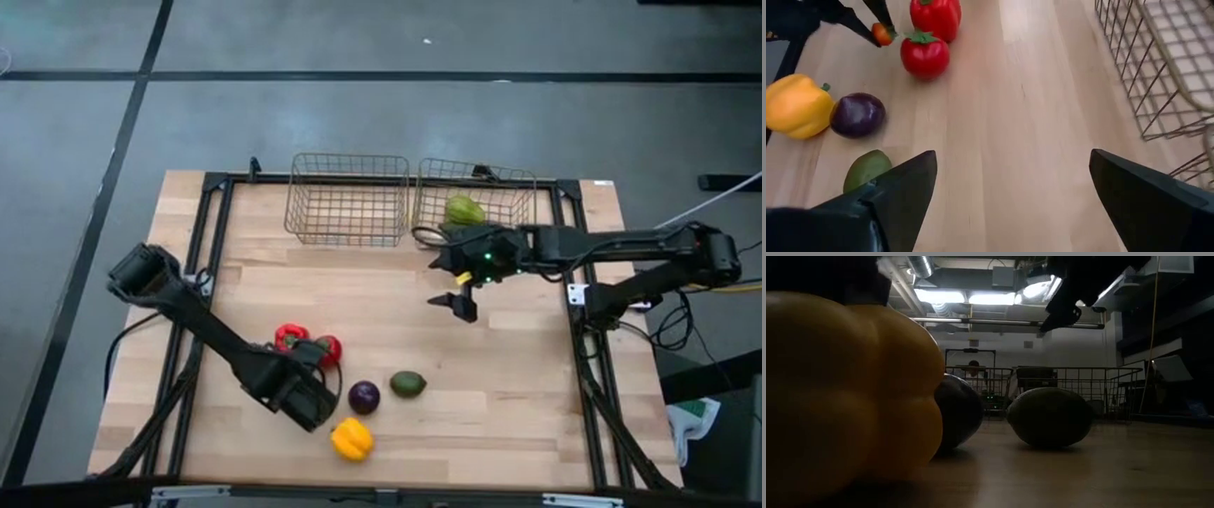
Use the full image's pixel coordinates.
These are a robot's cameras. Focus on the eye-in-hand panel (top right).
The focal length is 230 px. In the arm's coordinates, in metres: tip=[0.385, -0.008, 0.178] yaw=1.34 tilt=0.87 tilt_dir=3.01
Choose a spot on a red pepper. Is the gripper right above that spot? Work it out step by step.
Red pepper: pixel (936, 14)
Spot straight below the gripper: (1016, 216)
Error right in the picture ≈ -0.099 m
Error up in the picture ≈ 0.268 m
Picture right, in the arm's axes = (cos(yaw), sin(yaw)) = (cos(1.34), sin(1.34)) = (0.229, 0.973)
Picture up, in the arm's axes = (-sin(yaw), cos(yaw)) = (-0.973, 0.229)
Move = error right · picture right + error up · picture up = -0.099 · (0.229, 0.973) + 0.268 · (-0.973, 0.229) = (-0.283, -0.035) m
Target = tip + move = (0.385, -0.008) + (-0.283, -0.035) = (0.102, -0.043) m
Distance to move = √((-0.283)² + (-0.035)²) = 0.285 m
Lined up (within 0.02 m)? 0.285 ≥ 0.02, so no
